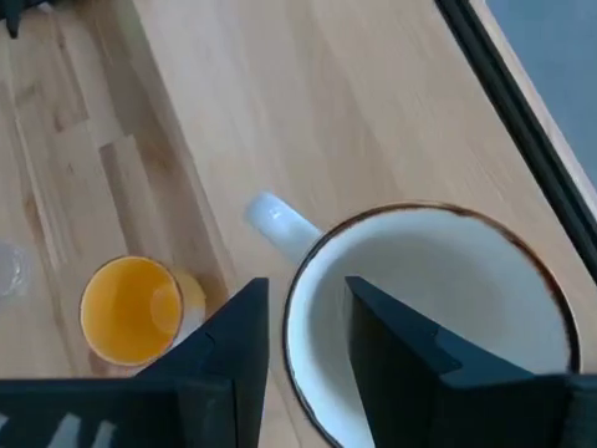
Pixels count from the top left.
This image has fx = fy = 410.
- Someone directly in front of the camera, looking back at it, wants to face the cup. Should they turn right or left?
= right
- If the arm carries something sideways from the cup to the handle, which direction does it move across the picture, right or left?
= right
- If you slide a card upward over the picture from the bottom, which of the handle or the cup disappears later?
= the handle
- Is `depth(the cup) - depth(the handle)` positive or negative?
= positive
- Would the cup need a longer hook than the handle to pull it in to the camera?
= yes
